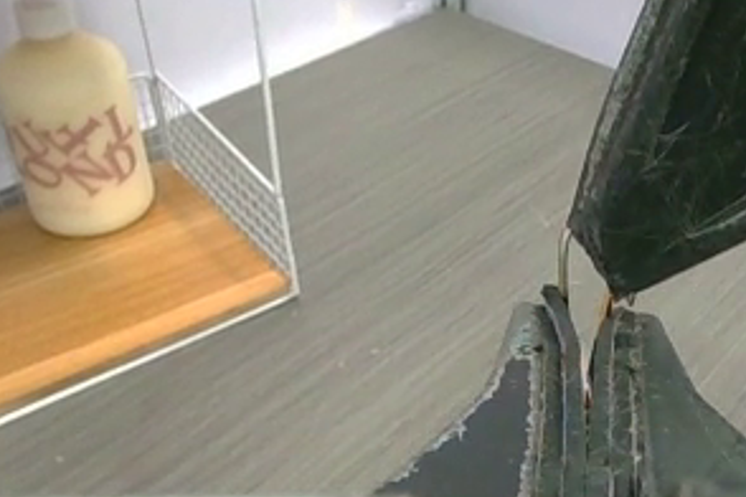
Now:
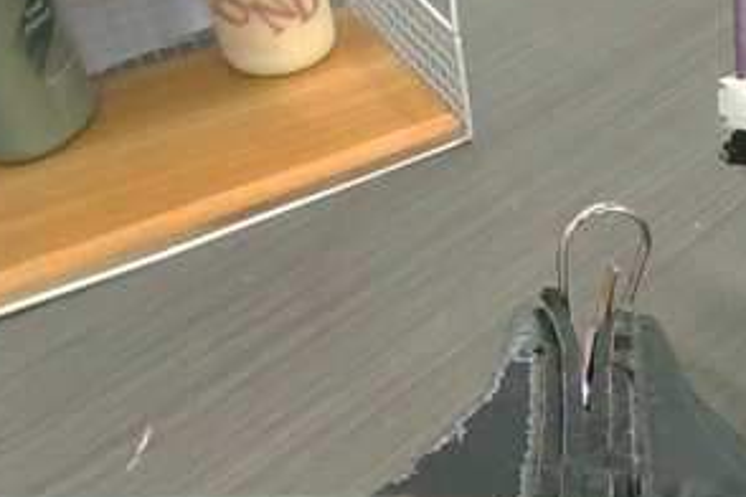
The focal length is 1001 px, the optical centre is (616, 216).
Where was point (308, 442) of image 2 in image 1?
out of view
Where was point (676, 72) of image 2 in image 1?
[500, 218]
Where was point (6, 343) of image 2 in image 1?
out of view
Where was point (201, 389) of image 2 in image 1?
out of view
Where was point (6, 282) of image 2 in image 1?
out of view
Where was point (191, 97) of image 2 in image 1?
out of view
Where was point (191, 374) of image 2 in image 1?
out of view
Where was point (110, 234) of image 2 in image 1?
out of view
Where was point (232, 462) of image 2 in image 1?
out of view
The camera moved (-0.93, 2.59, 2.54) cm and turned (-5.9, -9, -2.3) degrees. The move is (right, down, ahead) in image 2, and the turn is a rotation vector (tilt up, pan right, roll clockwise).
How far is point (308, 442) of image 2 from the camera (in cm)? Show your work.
In image 1: out of view, so can't triangulate
Estimated depth ≈ 45.6 cm
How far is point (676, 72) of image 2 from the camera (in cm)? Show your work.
In image 1: (500, 218)
Lens distortion: small
With the camera's turn undone = (500, 218) rotated by (5.9, 9, 2.3) degrees = (660, 113)
Disparity in y = 113 - 72 = 41 px
Pixels from centre = 113 - 216 = -103 px
Depth = (focal length * move down - pixels from centre * move ahead) / disparity = (1001 * 2.59 - (-103) * 2.54) / 41 = (2592.59 - (-261.62)) / 41 = 2854.21 / 41 = 69.6 cm
